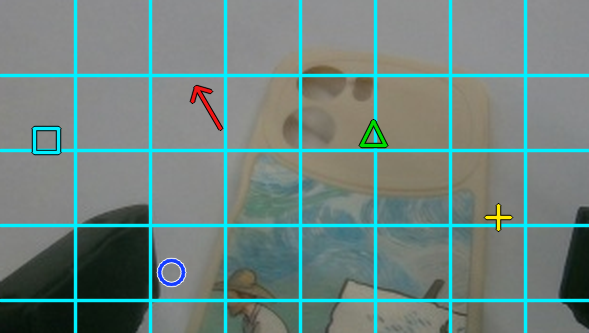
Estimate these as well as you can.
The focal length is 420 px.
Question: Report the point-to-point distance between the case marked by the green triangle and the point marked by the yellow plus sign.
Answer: about 5.2cm

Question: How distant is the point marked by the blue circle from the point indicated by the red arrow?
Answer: about 7.8cm

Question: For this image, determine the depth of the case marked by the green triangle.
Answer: about 14.3cm

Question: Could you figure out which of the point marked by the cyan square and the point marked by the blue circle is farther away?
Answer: the point marked by the cyan square

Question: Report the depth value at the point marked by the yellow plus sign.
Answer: about 13.9cm

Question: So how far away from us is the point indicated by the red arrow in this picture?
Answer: about 17.7cm

